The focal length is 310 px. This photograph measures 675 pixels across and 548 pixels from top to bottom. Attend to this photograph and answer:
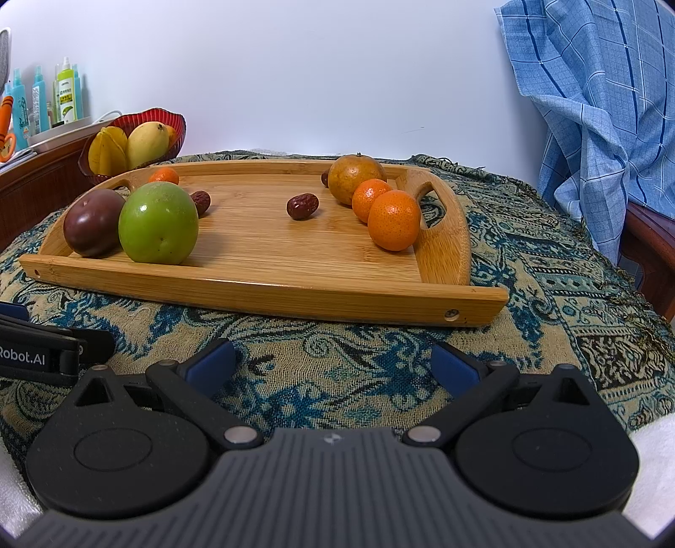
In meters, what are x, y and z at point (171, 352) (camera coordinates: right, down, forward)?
(-0.089, 0.046, 0.154)

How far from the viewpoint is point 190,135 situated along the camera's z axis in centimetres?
65.6

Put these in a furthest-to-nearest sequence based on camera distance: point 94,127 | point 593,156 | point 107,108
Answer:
point 107,108 → point 94,127 → point 593,156

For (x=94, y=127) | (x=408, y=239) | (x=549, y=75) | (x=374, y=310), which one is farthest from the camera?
(x=94, y=127)

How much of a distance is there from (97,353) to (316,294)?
0.129m

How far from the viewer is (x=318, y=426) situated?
12.5cm

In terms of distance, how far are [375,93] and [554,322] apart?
57.7 cm

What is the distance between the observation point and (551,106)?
1.324 feet

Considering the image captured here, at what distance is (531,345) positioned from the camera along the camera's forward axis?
0.159 metres

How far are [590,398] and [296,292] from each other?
13.8cm

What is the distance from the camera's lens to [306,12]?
49.6 cm

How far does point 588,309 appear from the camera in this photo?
0.615 ft

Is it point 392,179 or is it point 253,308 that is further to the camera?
point 392,179

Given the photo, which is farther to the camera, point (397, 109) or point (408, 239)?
point (397, 109)

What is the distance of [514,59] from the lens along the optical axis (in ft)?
1.473

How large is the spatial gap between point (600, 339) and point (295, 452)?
0.227 m

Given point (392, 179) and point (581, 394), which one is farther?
point (392, 179)

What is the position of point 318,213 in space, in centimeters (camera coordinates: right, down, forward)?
(-1.4, -5.0, 27.8)

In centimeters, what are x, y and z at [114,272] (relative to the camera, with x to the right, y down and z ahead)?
(-14.1, 0.2, 16.8)

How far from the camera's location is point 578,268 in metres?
0.238

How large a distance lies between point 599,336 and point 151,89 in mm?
919

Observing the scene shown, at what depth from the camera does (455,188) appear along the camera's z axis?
400 millimetres

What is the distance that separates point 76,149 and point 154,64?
30.1cm
